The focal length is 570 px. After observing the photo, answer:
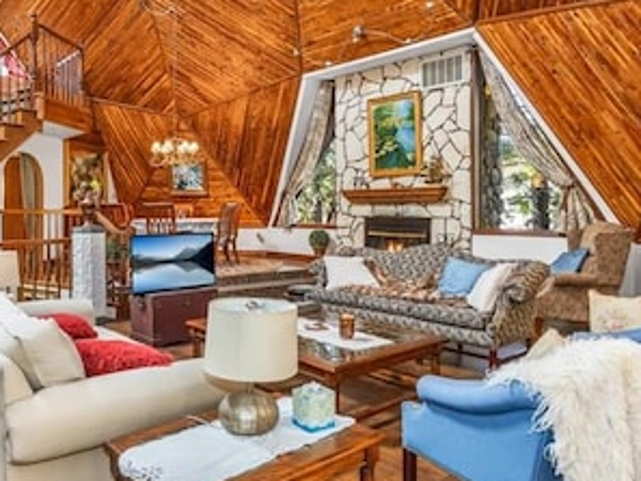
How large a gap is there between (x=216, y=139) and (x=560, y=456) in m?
8.89

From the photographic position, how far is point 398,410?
3888 millimetres

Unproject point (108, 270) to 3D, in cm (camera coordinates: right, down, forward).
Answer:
(-254, 36, 666)

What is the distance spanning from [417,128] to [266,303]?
6047mm

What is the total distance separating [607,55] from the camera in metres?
5.19

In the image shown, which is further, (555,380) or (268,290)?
(268,290)

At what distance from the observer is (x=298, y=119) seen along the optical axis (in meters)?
8.82

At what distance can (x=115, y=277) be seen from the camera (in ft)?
21.9

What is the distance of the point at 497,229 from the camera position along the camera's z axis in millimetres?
7066

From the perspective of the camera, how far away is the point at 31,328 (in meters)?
2.25

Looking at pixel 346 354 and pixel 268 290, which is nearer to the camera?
pixel 346 354

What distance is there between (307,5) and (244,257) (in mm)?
4792

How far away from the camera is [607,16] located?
499 cm

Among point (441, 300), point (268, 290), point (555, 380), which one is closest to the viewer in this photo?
point (555, 380)

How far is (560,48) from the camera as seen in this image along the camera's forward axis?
550 centimetres

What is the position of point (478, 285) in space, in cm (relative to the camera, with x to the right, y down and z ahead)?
(131, 38, 498)

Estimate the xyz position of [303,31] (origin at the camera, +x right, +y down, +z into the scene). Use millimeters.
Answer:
(-256, -2724, 7387)

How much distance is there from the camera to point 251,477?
175 cm

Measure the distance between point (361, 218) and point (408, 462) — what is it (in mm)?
6092

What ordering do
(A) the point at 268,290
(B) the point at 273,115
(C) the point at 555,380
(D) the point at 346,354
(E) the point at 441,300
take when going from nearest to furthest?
(C) the point at 555,380, (D) the point at 346,354, (E) the point at 441,300, (A) the point at 268,290, (B) the point at 273,115

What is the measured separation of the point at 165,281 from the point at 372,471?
3981mm

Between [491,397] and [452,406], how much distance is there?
19 cm

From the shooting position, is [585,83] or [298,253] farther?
[298,253]
